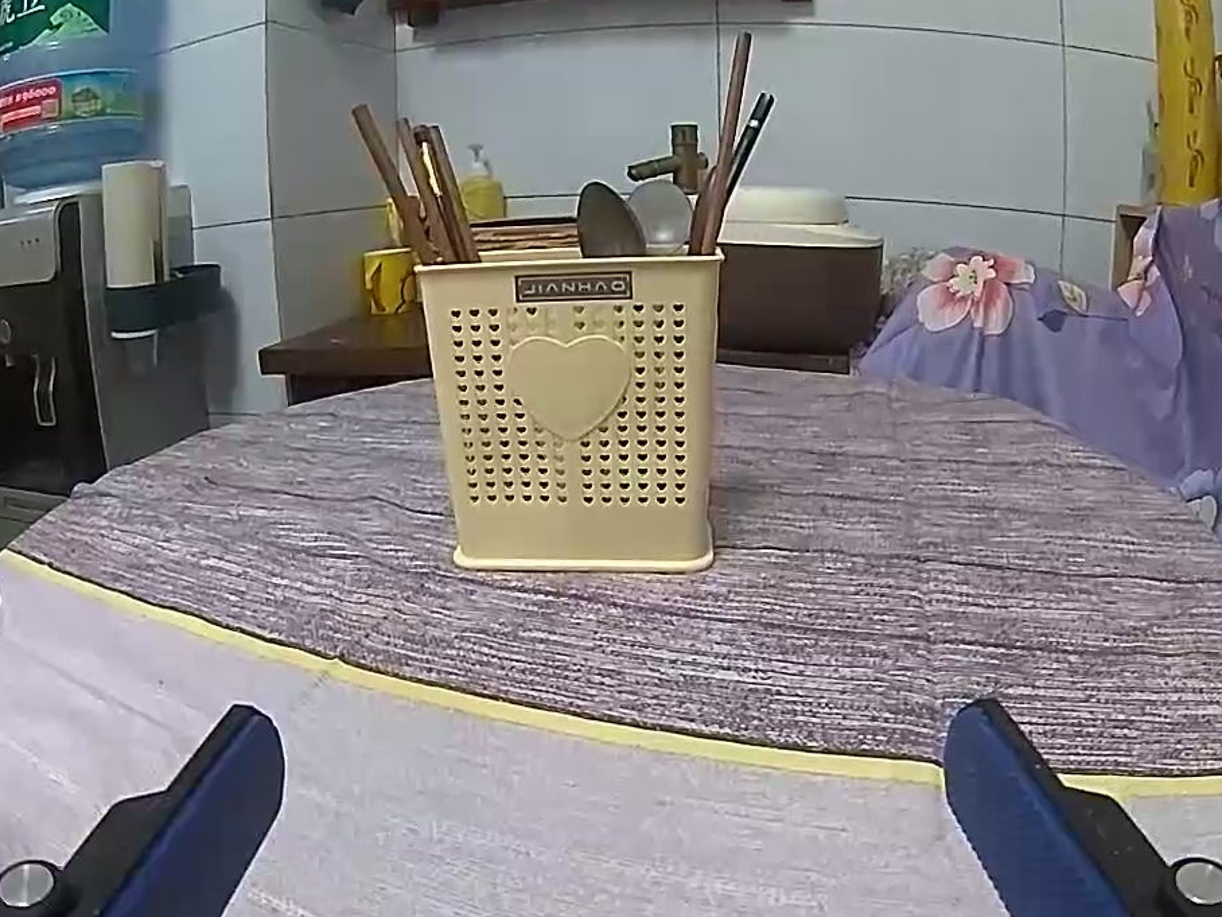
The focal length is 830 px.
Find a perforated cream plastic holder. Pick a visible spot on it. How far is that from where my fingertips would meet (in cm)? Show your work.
Where the fingertips would meet: at (619, 701), depth ≈ 12.9 cm
Perforated cream plastic holder: at (569, 373), depth ≈ 37.7 cm
Ahead = object depth - fingertip depth = 37.7 - 12.9 = 24.8 cm
Right of the fingertips ≈ -2.0 cm
Down from the fingertips ≈ -8.2 cm
Total distance = sqrt(ahead^2 + right^2 + down^2) = sqrt(24.8^2 + (-2.0)^2 + (-8.2)^2) = 26.2 cm
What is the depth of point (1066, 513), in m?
0.445
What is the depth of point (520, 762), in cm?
27.2
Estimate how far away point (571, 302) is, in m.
0.365
